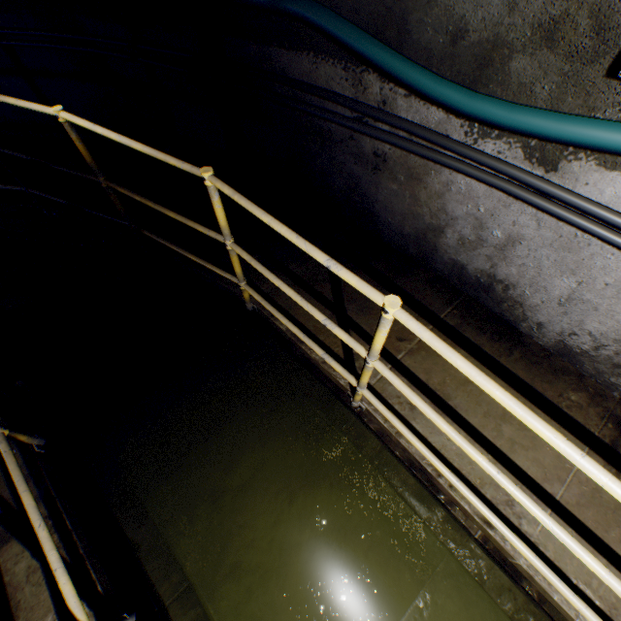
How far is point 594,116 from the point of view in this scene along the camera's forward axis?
148cm

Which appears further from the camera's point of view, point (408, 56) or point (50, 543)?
point (408, 56)

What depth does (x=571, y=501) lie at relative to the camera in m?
1.90

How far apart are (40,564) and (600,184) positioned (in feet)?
12.2

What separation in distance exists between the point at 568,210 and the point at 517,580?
255 centimetres

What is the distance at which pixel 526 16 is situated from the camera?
1423mm

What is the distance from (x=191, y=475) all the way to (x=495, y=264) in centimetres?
318

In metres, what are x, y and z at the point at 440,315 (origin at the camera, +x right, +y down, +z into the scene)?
(1.10, 0.05, 2.62)

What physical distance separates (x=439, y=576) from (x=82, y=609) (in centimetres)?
243

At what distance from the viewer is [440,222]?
2.49 meters

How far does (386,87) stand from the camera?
211 cm

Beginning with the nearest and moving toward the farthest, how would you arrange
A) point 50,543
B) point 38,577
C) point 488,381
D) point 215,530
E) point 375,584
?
1. point 488,381
2. point 50,543
3. point 38,577
4. point 375,584
5. point 215,530

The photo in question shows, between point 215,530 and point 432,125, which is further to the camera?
point 215,530

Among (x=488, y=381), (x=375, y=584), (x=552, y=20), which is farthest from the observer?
(x=375, y=584)

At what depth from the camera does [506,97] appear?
5.49ft

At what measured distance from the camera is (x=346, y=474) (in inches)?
113

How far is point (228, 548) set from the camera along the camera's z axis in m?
2.59

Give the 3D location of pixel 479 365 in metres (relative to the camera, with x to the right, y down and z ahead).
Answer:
(1.30, 0.42, 2.38)

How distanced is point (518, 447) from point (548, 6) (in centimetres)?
237

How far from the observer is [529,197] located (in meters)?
1.81

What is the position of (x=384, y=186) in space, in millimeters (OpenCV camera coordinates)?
(637, -1061, 2664)

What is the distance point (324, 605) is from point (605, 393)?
264 centimetres

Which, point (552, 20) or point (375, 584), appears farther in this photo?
point (375, 584)
